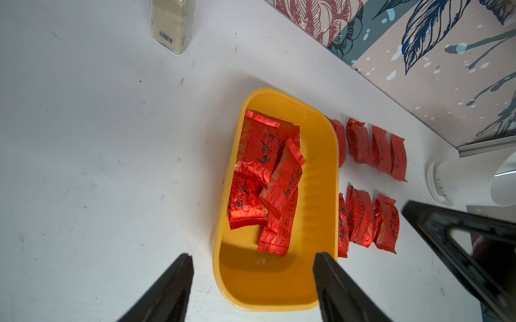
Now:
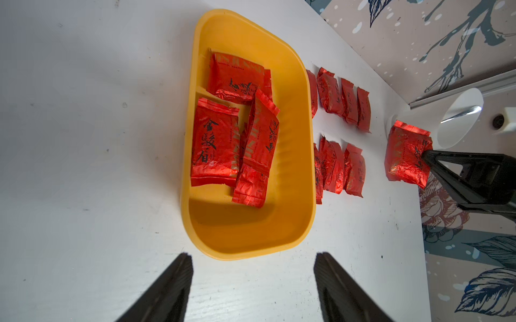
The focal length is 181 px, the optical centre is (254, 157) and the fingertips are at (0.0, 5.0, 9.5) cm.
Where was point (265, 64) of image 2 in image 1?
[295, 122]
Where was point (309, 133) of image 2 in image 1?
[335, 186]
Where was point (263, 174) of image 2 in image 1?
[287, 223]
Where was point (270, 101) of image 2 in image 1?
[298, 151]
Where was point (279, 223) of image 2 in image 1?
[299, 278]
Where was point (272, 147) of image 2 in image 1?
[289, 192]
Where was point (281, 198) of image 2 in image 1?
[303, 251]
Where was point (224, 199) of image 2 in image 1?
[250, 246]
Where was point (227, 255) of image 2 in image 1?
[245, 304]
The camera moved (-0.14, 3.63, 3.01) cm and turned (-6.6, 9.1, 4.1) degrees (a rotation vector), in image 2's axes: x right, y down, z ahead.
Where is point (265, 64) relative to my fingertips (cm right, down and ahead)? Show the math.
Same point in image 1: (295, 122)
Lens distortion: small, but non-square pixels can throw off triangulation
Depth ≈ 27.1 cm
Right of the camera ≈ 1.6 cm
Down from the camera ≈ -13.0 cm
From the fingertips = (right, down, depth) - fingertips = (1.6, -13.0, 27.1) - (0.0, 5.0, 9.5) = (1.6, -18.0, 17.6) cm
Is that point where the fingertips would close? no
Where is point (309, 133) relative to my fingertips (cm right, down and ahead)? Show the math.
Same point in image 1: (335, 186)
Lens distortion: small, but non-square pixels can throw off triangulation
Depth ≈ 24.8 cm
Right of the camera ≈ 7.4 cm
Down from the camera ≈ -3.1 cm
From the fingertips = (right, down, depth) - fingertips = (7.4, -3.1, 24.8) - (0.0, 5.0, 9.5) = (7.4, -8.1, 15.3) cm
Is that point where the fingertips would close? no
